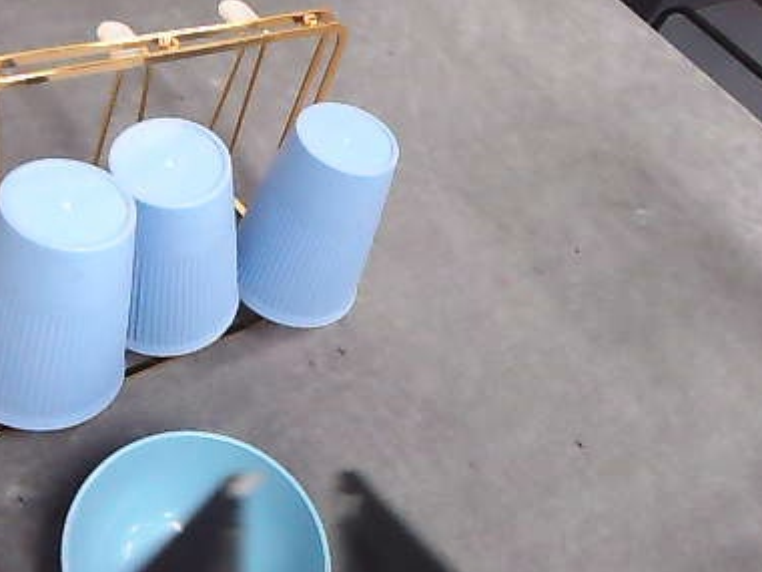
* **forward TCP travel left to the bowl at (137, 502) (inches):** 10.5
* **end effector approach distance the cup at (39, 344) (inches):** 9.9
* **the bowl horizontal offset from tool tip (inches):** left by 2.9
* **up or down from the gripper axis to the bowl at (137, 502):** down
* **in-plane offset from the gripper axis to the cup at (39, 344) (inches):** left by 4.3; down by 3.5
